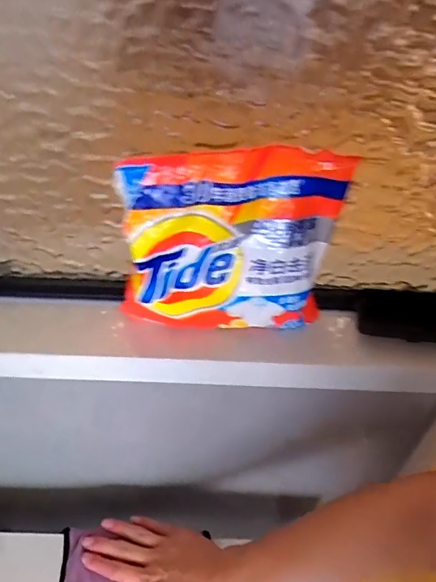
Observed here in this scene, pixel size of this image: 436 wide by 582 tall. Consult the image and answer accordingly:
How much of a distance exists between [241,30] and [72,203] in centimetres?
20.5

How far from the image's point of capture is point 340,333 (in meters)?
0.451

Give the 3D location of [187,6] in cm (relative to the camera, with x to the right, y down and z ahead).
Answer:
(-2.0, -18.4, 29.7)

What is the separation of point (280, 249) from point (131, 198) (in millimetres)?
130

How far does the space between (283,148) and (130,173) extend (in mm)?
115

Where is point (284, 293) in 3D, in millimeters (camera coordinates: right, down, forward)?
(60, 2, 414)

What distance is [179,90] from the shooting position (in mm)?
339

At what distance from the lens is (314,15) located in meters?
0.297

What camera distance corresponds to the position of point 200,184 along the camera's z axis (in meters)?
0.349

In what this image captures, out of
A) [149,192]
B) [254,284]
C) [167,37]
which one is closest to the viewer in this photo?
[167,37]

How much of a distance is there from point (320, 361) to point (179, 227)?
0.609 feet

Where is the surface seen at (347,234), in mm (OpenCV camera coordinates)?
(121, -53, 431)

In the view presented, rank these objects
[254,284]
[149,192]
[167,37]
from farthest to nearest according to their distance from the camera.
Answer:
[254,284]
[149,192]
[167,37]

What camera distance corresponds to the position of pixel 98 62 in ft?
1.067

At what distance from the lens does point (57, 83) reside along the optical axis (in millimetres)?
338

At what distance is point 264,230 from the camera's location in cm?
38.2

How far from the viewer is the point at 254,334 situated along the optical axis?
44.2 centimetres

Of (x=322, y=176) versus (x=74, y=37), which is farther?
(x=322, y=176)

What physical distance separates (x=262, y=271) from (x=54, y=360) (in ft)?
0.691

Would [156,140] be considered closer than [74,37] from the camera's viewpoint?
No

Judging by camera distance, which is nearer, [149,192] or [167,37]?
[167,37]

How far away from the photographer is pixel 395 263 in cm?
45.5

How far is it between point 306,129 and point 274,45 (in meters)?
0.068
